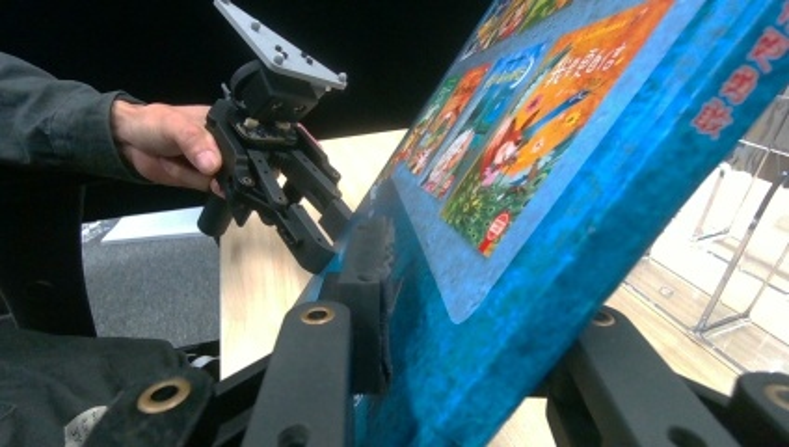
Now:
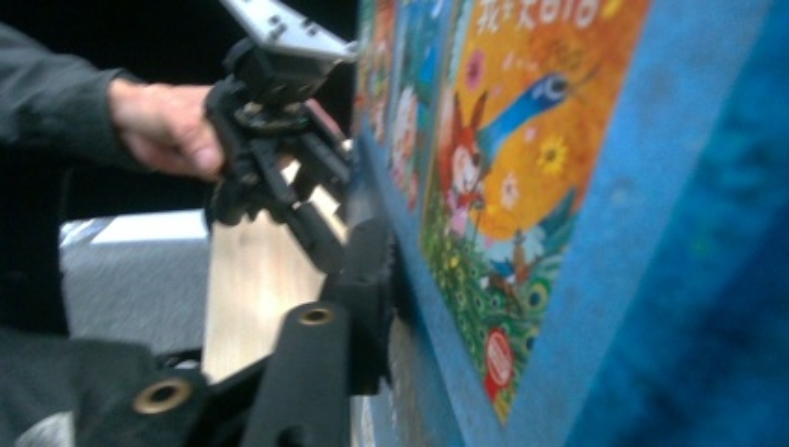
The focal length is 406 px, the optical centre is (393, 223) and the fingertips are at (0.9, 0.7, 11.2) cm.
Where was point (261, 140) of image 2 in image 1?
[256, 151]
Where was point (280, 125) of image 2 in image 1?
[273, 140]
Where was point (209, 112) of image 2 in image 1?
[210, 124]
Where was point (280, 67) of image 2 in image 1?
[278, 89]
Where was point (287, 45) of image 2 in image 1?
[289, 69]
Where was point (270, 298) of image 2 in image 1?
[276, 294]
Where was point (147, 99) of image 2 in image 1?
[149, 115]
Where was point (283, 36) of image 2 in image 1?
[285, 62]
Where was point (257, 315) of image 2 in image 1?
[265, 310]
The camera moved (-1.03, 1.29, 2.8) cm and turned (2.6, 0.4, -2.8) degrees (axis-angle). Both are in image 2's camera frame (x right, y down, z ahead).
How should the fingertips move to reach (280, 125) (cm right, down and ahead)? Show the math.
Same point in image 1: (273, 140)
Lens distortion: small
Without the rotation = (273, 140) rotated by (-2.6, -0.4, 2.8) degrees = (275, 153)
Shift in y = 153 - 125 = 28 px
Pixels from centre = 153 - 223 = -70 px
Depth = (focal length * move down - pixels from centre * move ahead) / shift = (406 * 1.29 - (-70) * 2.8) / 28 = (523.74 - (-196)) / 28 = 719.74 / 28 = 25.7 cm
Right of the camera = (x - centre x) * depth / focal length = (280 - 393) * 25.7 / 406 = -7.2 cm
Down from the camera = (y - centre y) * depth / focal length = (125 - 223) * 25.7 / 406 = -6.2 cm
Offset = (right, down, depth) - fingertips = (-7.2, -6.2, 25.7) - (0.9, 0.7, 11.2) = (-8.1, -6.9, 14.5) cm
Would closing now pinch that exact spot? no
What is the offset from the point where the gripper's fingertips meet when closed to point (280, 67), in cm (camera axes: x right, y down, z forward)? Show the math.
Same point in image 1: (278, 89)
Lens distortion: small
Without the rotation = (278, 89) rotated by (-2.6, -0.4, 2.8) degrees = (283, 103)
Shift in y = 103 - 67 = 36 px
Pixels from centre = 103 - 223 = -120 px
Depth = (focal length * move down - pixels from centre * move ahead) / shift = (406 * 1.29 - (-120) * 2.8) / 36 = (523.74 - (-336)) / 36 = 859.74 / 36 = 23.9 cm
Right of the camera = (x - centre x) * depth / focal length = (280 - 393) * 23.9 / 406 = -6.7 cm
Down from the camera = (y - centre y) * depth / focal length = (67 - 223) * 23.9 / 406 = -9.2 cm
Offset = (right, down, depth) - fingertips = (-6.7, -9.2, 23.9) - (0.9, 0.7, 11.2) = (-7.6, -9.9, 12.7) cm
Would closing now pinch that exact spot? no
